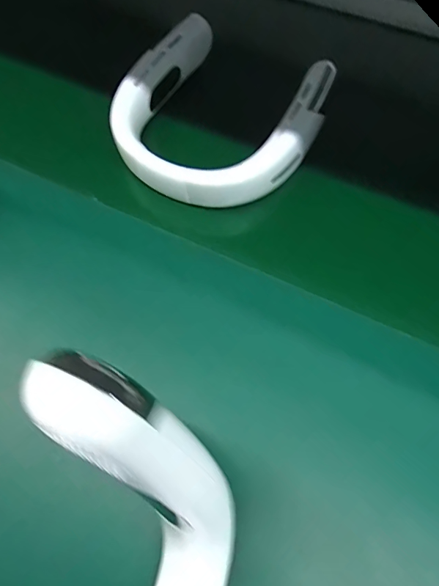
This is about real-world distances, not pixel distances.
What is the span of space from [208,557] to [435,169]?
775 millimetres

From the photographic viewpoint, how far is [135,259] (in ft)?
1.437

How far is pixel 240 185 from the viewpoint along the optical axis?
1.248 ft

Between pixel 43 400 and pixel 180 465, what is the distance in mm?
71

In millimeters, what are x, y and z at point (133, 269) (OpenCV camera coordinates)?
(-91, -25, 443)

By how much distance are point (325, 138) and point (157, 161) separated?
1.494ft

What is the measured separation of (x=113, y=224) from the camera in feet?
1.340

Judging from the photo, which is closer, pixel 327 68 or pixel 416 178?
pixel 327 68

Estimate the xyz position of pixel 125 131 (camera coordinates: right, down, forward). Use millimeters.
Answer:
(-88, -151, 394)

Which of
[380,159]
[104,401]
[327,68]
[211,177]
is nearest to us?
[104,401]

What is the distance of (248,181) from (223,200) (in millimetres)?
30

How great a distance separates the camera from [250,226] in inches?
17.79

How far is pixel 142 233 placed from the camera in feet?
1.389

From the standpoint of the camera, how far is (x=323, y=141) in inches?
29.01

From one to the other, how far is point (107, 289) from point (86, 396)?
0.318m

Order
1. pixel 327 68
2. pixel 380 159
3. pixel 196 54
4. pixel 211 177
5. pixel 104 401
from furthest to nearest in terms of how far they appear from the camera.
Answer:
pixel 380 159 → pixel 196 54 → pixel 327 68 → pixel 211 177 → pixel 104 401

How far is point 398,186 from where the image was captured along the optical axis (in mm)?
802

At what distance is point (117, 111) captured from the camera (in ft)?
1.334

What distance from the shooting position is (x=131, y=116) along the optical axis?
40.9 centimetres

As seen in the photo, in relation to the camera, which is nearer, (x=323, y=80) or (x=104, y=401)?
(x=104, y=401)

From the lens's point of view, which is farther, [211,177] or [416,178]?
[416,178]

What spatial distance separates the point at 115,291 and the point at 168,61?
248 mm

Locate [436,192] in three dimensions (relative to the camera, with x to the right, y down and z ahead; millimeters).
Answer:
(410, -190, 793)
